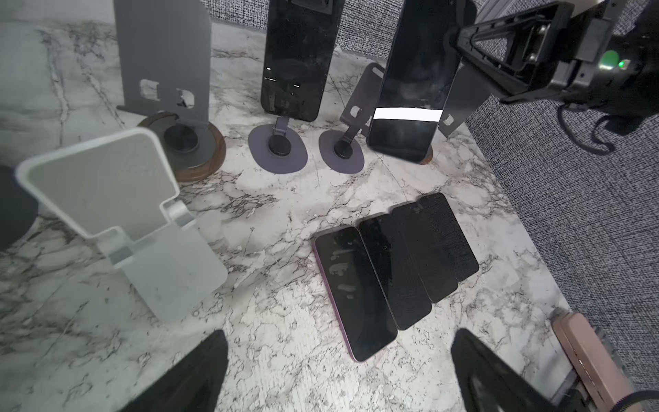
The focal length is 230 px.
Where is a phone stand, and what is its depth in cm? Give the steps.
Pixel: (278, 149)
Opposite edges: (267, 124), (287, 173)
Size in pixels = √((287 − 267)² + (173 − 124)²) = 53 px
Actual size ≈ 8.0 cm
Depth = focal length × actual size ÷ size in pixels = 230 × 8.0 ÷ 53 = 34.7 cm
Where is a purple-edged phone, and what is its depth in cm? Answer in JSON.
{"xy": [365, 318], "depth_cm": 28.2}
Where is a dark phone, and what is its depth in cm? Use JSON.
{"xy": [390, 253], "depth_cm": 33.6}
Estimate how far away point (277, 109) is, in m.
0.281
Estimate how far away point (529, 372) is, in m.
0.368
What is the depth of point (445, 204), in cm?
43.2
